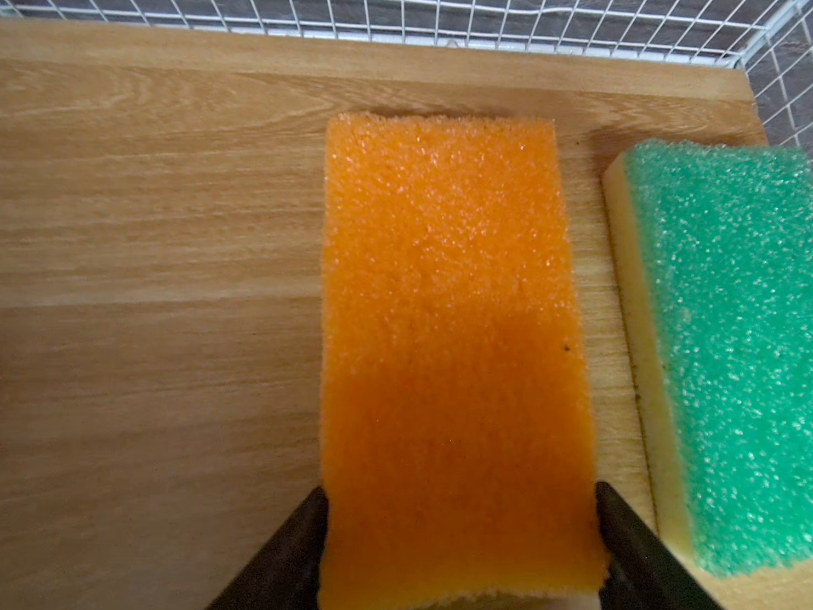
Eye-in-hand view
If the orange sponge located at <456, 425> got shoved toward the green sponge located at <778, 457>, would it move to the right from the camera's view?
yes
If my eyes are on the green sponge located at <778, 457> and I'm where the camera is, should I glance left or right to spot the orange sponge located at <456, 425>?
left
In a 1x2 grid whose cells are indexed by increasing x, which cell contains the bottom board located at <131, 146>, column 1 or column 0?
column 0
